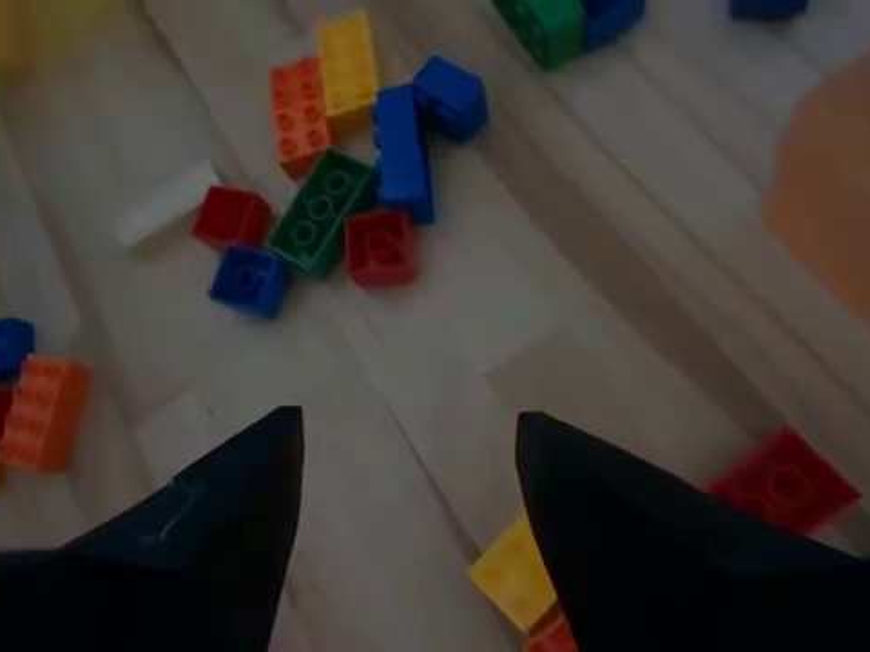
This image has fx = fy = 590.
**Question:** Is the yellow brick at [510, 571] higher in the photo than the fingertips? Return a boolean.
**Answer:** False.

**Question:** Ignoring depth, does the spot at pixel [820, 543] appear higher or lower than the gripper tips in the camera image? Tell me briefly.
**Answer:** The spot at pixel [820, 543] is lower in the camera image.

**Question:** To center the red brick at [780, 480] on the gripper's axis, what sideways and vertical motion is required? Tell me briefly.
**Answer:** Go 14.9 centimeters to the right and 7.6 centimeters down.

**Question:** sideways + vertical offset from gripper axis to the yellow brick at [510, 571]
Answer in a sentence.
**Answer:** It's 5.1 centimeters to the right and 12.3 centimeters down in the gripper's frame.

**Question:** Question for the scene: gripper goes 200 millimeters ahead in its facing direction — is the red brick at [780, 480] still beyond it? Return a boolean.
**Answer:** false

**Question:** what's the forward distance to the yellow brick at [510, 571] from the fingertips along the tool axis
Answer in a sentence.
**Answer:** The gripper's remaining advance to be level with the yellow brick at [510, 571] is 9.5 centimeters.

